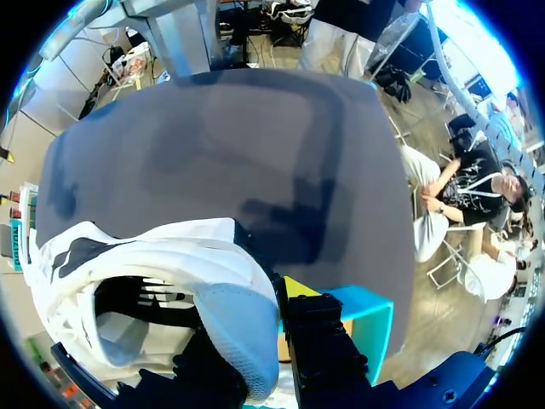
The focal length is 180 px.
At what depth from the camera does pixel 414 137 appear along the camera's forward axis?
141.5cm

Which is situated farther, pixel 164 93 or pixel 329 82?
pixel 329 82

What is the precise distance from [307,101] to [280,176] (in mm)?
247

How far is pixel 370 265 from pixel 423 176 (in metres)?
0.698

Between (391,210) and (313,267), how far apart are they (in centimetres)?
26.6

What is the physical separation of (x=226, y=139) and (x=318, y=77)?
14.69 inches

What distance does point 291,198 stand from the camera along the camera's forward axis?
0.389 m

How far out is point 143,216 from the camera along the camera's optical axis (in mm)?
352

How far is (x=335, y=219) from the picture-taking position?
0.391m

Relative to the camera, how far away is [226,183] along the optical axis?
38.2 cm

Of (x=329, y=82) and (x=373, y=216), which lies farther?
(x=329, y=82)

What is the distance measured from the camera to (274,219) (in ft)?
1.244

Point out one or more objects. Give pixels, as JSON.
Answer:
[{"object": "heel wall", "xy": [238, 332]}, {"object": "shoe", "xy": [128, 265]}]

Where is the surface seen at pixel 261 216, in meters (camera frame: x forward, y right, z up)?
(0.378, -0.021, -0.017)

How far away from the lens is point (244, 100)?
0.418 metres

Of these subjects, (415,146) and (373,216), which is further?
(415,146)

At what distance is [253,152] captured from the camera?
39.7 cm

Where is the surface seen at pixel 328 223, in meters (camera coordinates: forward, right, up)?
(0.388, 0.128, -0.034)
